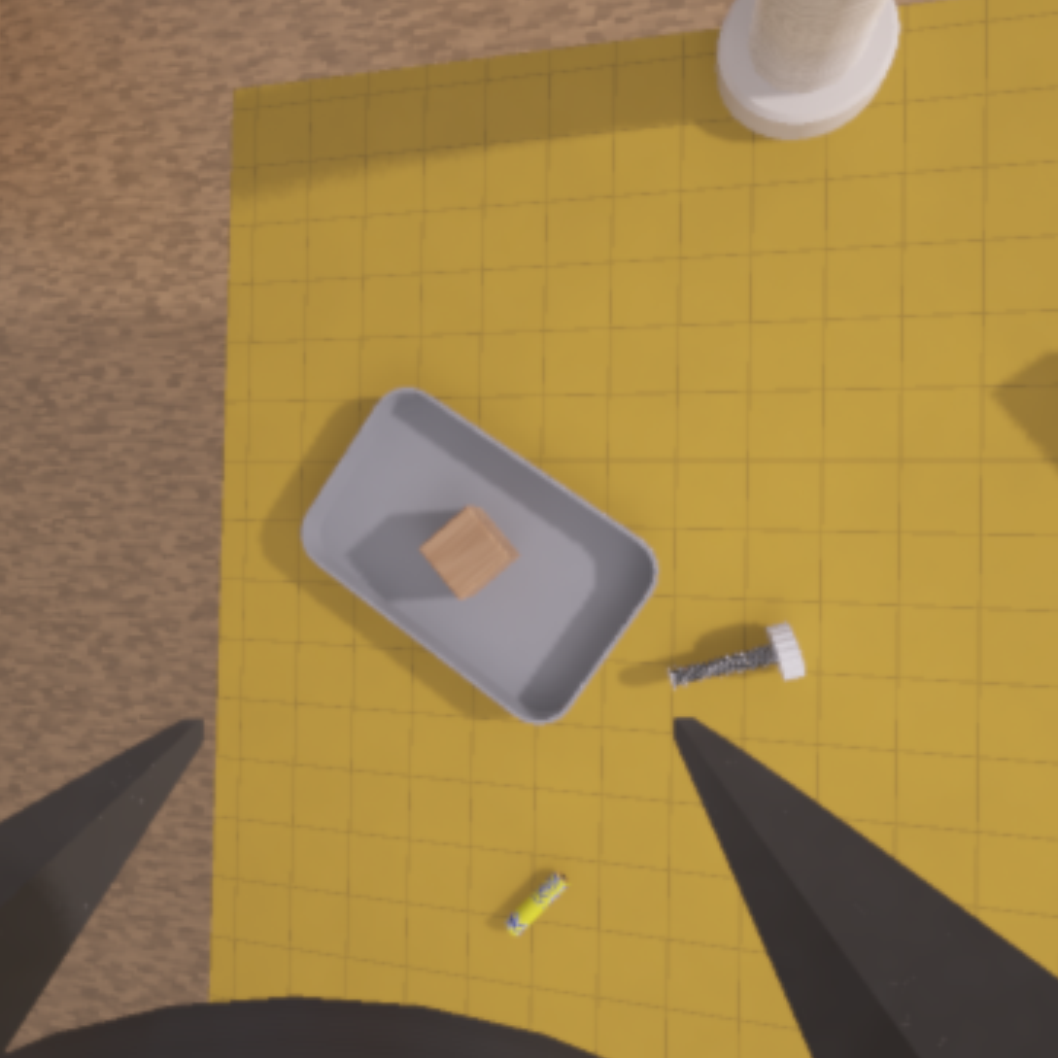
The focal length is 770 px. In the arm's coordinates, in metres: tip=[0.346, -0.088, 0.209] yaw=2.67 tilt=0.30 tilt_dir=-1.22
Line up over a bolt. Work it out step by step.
Bolt: pixel (750, 660)
Spot straight below the gripper: (584, 603)
Error right in the picture ≈ 0.089 m
Error up in the picture ≈ -0.027 m
Picture right, in the arm's axes = (cos(yaw), sin(yaw)) = (cos(2.67), sin(2.67)) = (-0.891, 0.454)
Picture up, in the arm's axes = (-sin(yaw), cos(yaw)) = (-0.454, -0.891)
Move = error right × picture right + error up × picture up = 0.089 × (-0.891, 0.454) + (-0.027) × (-0.454, -0.891) = (-0.067, 0.064) m
Goal = tip + move = (0.346, -0.088) + (-0.067, 0.064) = (0.279, -0.024) m
Length of the move = √((-0.067)² + 0.064²) = 0.093 m
Lined up to begin with (within 0.02 m)? 0.093 ≥ 0.02, so no
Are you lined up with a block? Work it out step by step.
Block: pixel (467, 552)
Spot straight below the gripper: (584, 603)
Error right in the picture ≈ -0.060 m
Error up in the picture ≈ 0.030 m
Picture right, in the arm's axes = (cos(yaw), sin(yaw)) = (cos(2.67), sin(2.67)) = (-0.891, 0.454)
Picture up, in the arm's axes = (-sin(yaw), cos(yaw)) = (-0.454, -0.891)
Move = error right × picture right + error up × picture up = -0.060 × (-0.891, 0.454) + 0.030 × (-0.454, -0.891) = (0.040, -0.054) m
Goal = tip + move = (0.346, -0.088) + (0.040, -0.054) = (0.386, -0.142) m
Length of the move = √(0.040² + (-0.054)²) = 0.067 m
Lined up (within 0.02 m)? 0.067 ≥ 0.02, so no
